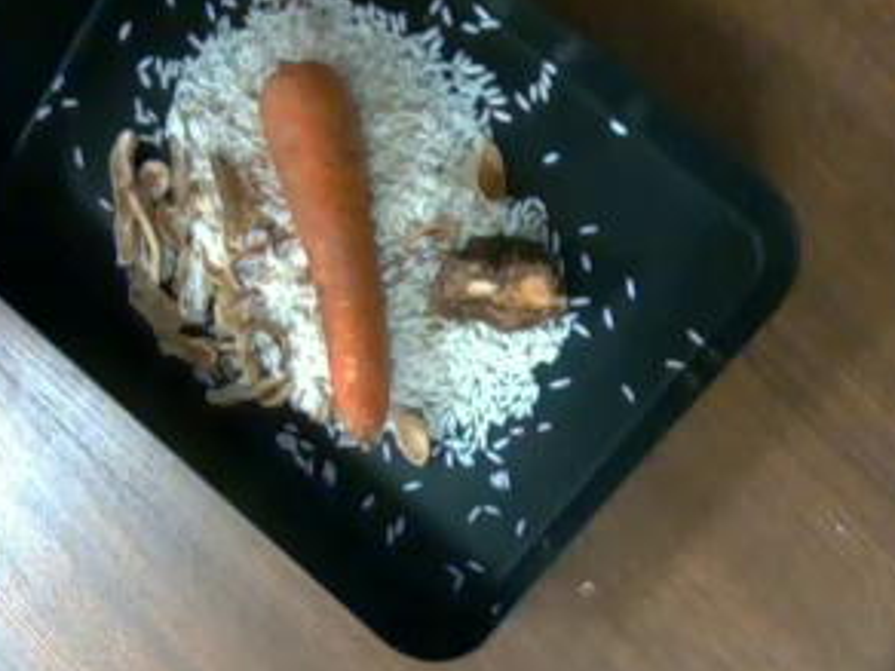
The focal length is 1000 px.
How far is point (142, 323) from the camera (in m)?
0.37
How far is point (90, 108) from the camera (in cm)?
36.9
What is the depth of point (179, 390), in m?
0.37
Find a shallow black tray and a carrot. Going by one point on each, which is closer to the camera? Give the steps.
Shallow black tray: pixel (38, 87), depth ~ 37.0 cm
Carrot: pixel (308, 111), depth ~ 31.8 cm
Compare the depths: 31.8 < 37.0
Answer: carrot
